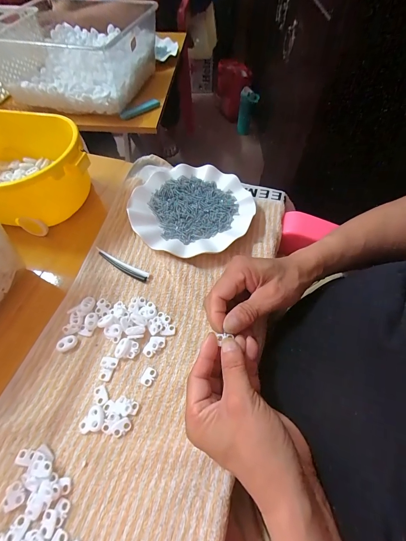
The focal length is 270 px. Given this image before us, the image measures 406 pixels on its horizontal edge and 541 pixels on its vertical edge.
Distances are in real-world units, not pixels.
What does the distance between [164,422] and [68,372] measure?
0.120m

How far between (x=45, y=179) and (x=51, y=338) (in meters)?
0.196

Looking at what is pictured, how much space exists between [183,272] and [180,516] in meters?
0.239

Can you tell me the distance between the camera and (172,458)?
26.4cm

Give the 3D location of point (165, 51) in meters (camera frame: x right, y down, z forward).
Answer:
(-0.112, -0.653, 0.765)

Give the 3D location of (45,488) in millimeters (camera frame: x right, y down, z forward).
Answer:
(-138, 189, 249)

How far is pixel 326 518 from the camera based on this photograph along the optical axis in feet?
0.675

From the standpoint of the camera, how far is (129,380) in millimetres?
302

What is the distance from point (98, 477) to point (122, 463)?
0.022 metres

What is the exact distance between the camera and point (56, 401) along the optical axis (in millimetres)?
293

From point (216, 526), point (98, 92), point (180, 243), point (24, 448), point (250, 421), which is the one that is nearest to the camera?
point (250, 421)

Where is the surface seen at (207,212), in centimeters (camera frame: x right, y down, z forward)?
(0.7, -9.1, 41.4)

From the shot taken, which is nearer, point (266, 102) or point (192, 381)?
point (192, 381)

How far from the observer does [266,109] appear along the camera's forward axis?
1498mm

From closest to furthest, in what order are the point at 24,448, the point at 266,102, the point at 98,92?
1. the point at 24,448
2. the point at 98,92
3. the point at 266,102

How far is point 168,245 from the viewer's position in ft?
1.234

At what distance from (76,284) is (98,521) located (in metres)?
0.242

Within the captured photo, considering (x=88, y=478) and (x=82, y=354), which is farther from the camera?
(x=82, y=354)

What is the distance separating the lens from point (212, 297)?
0.933 feet

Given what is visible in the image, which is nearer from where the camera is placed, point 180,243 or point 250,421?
point 250,421

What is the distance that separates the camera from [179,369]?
1.002 feet

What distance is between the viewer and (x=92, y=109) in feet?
1.852

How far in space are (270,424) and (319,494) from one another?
61 millimetres
